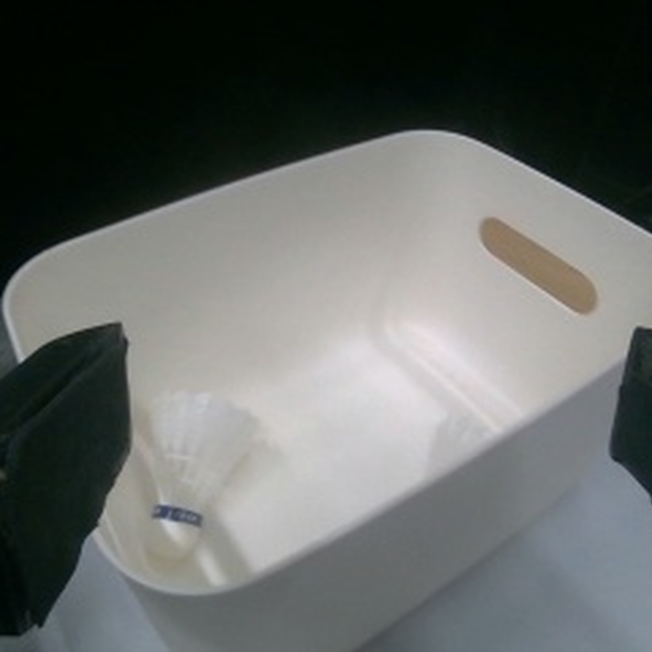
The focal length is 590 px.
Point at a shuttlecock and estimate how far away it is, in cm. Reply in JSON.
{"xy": [194, 463], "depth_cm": 35.1}
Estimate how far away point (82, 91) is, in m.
1.089
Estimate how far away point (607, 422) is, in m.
0.264
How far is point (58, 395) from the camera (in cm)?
7.2
